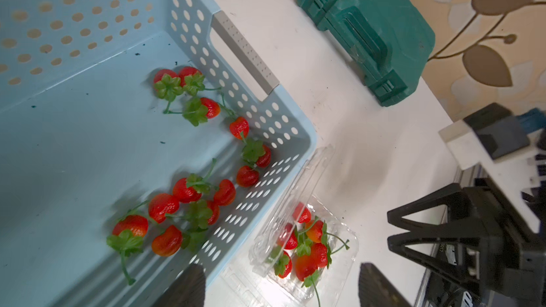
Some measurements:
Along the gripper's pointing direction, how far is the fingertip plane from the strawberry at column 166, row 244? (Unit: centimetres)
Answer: Approx. 7.6 cm.
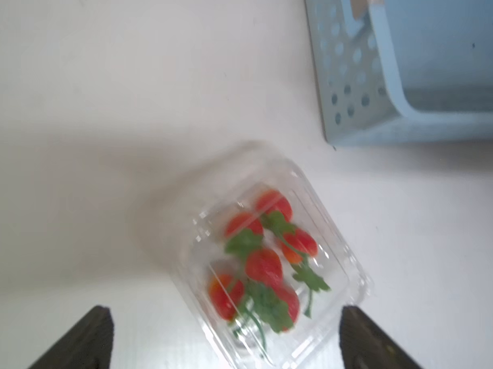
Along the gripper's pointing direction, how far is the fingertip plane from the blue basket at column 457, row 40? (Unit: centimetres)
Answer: Approx. 24.1 cm.
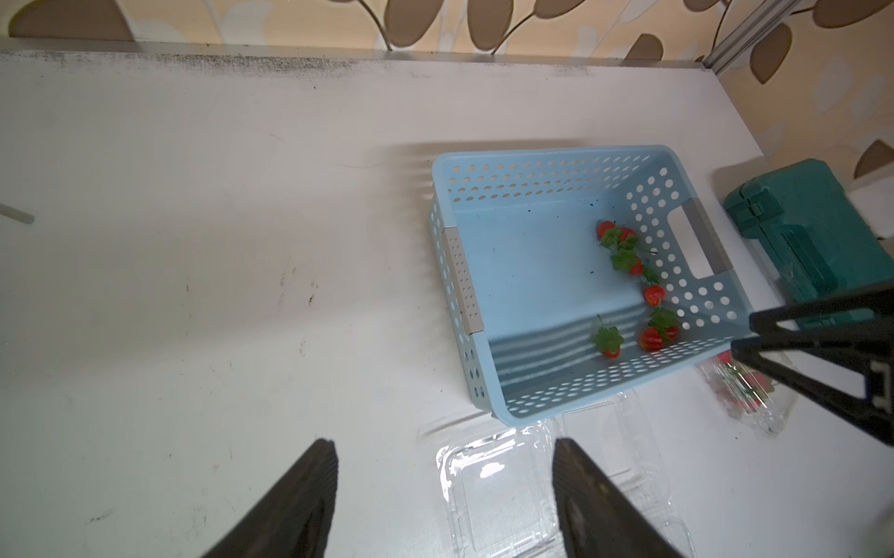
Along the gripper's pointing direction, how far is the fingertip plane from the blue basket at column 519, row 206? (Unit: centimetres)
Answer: Approx. 30.8 cm.
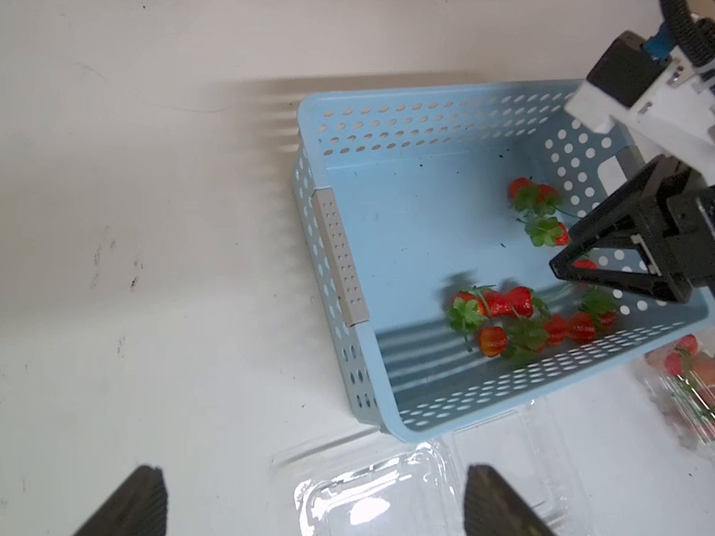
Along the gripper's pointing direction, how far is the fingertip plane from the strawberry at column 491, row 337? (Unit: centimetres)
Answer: Approx. 20.5 cm.
